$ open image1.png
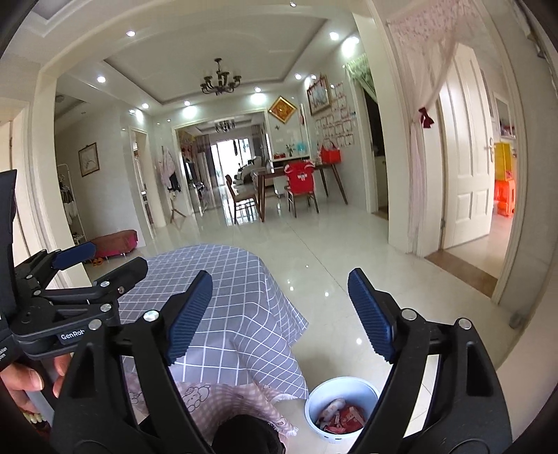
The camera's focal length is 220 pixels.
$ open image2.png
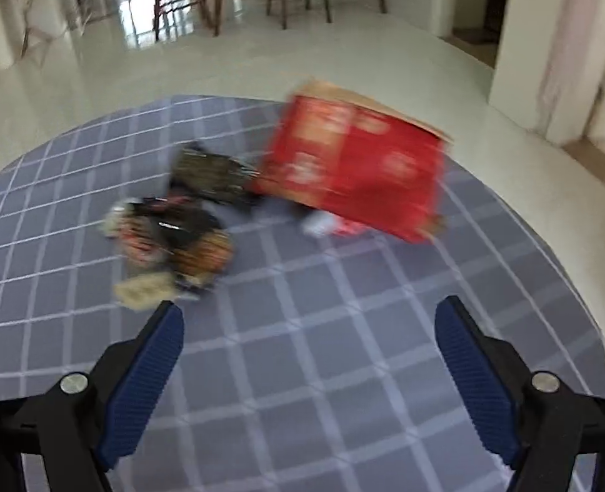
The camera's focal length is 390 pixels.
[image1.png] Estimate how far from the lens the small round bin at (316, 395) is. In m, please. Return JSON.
{"result_m": 0.5}

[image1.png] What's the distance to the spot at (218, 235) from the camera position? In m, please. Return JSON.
{"result_m": 3.0}

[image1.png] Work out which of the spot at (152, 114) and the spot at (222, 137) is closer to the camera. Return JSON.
{"result": "spot at (152, 114)"}

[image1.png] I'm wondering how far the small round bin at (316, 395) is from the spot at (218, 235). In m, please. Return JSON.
{"result_m": 2.7}

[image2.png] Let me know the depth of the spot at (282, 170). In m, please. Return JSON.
{"result_m": 0.2}

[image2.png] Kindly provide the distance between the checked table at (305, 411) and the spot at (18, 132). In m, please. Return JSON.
{"result_m": 2.4}

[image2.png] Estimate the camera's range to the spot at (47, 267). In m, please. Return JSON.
{"result_m": 0.2}

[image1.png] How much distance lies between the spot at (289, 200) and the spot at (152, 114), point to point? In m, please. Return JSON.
{"result_m": 3.6}

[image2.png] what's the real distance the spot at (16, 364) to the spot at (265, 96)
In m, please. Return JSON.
{"result_m": 1.8}

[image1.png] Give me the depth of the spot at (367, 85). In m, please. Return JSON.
{"result_m": 2.1}

